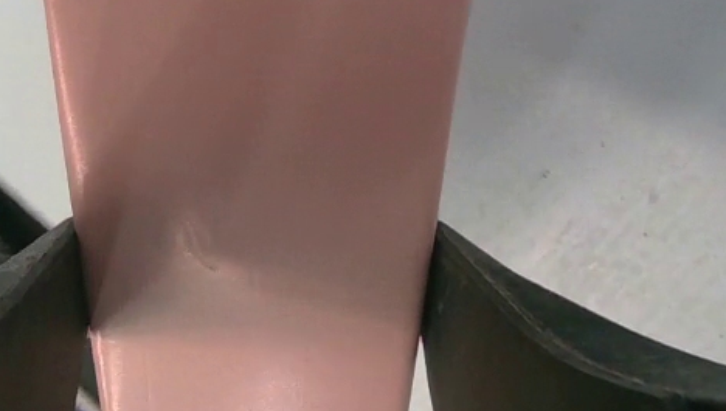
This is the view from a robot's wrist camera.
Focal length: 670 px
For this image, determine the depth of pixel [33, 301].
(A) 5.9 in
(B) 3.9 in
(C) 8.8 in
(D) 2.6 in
B
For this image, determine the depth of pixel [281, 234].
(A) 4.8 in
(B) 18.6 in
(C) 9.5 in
A
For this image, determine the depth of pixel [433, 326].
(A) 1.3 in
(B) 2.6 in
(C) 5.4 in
C
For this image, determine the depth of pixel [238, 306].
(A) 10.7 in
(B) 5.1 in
B
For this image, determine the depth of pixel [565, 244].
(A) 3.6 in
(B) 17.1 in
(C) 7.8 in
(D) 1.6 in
C
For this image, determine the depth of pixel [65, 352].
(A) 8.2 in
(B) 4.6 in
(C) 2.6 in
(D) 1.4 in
B
